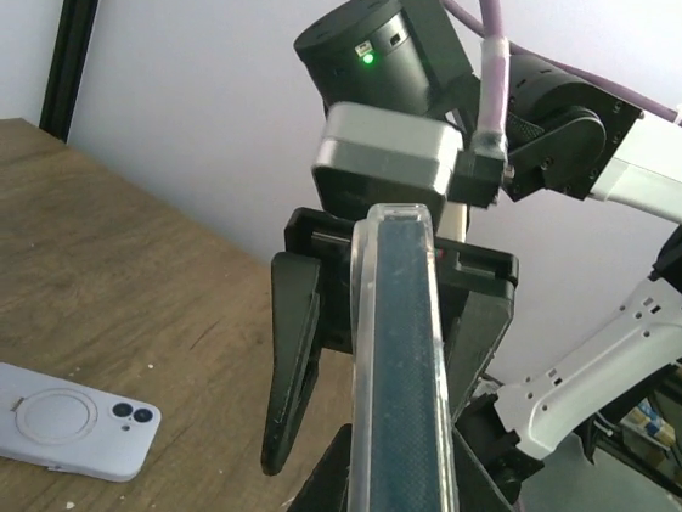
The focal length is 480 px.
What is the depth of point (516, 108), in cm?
25.0
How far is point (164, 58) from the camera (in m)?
0.715
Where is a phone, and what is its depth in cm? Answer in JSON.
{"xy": [63, 426], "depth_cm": 38.8}
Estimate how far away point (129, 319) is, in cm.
52.6
